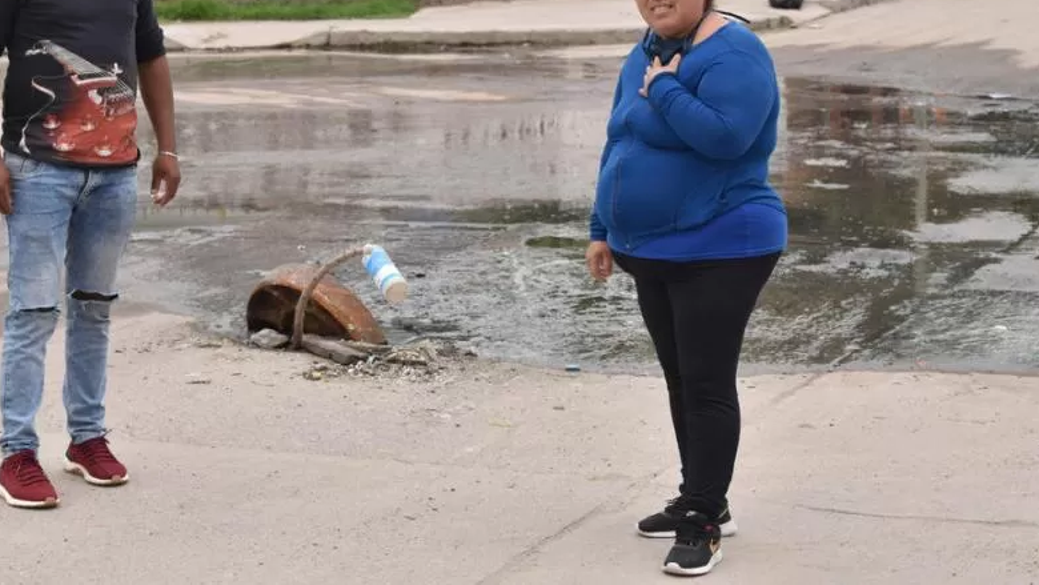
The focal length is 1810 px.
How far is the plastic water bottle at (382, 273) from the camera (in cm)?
622.7
